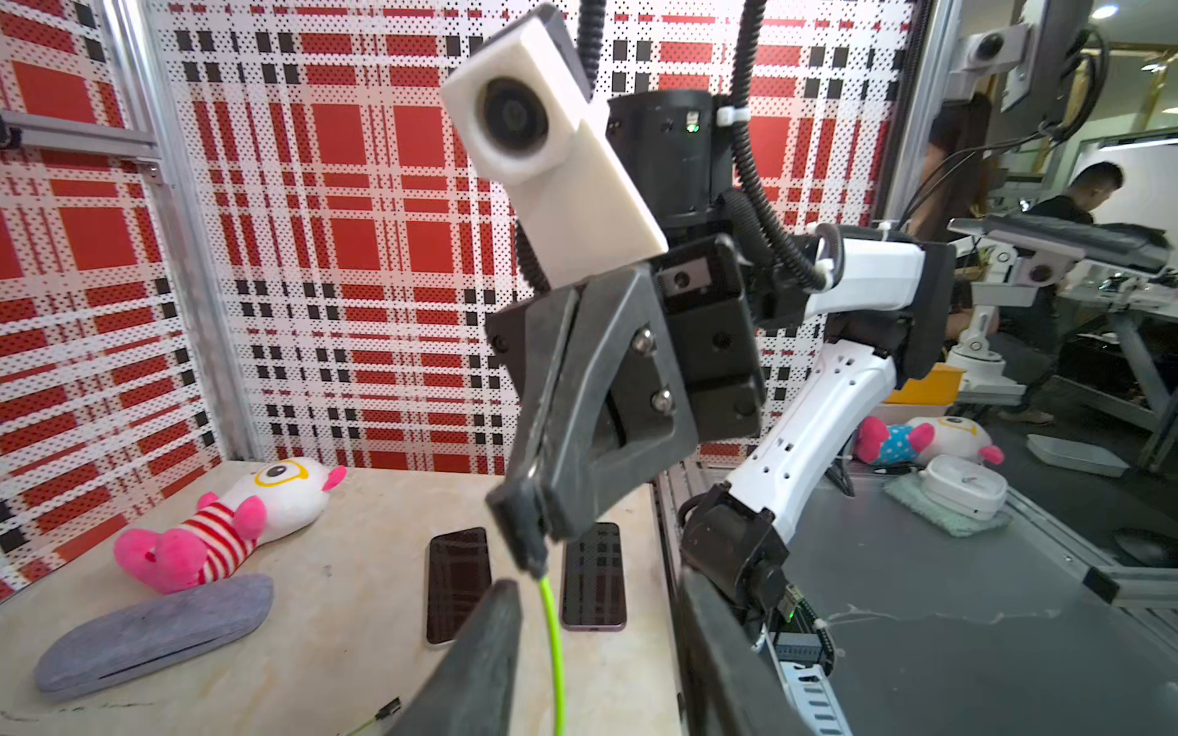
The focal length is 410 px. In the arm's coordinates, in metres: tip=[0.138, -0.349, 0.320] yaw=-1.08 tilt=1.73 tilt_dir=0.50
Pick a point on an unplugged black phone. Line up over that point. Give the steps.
Unplugged black phone: pixel (595, 581)
Where the gripper would land: below the image
Gap right in the image ~ 0.003 m
Gap up in the image ~ 0.315 m
Image right, in the arm's axes = (cos(yaw), sin(yaw)) = (cos(-1.08), sin(-1.08)) = (0.471, -0.882)
Image up, in the arm's axes = (-sin(yaw), cos(yaw)) = (0.882, 0.471)
Move = gap right * image right + gap up * image up = 0.003 * (0.471, -0.882) + 0.315 * (0.882, 0.471) = (0.279, 0.146) m
Goal = tip + move = (0.138, -0.349) + (0.279, 0.146) = (0.417, -0.203) m
Distance to move = sqrt(0.279**2 + 0.146**2) = 0.315 m
Lined up before moving (within 0.02 m)? 0.315 >= 0.02, so no
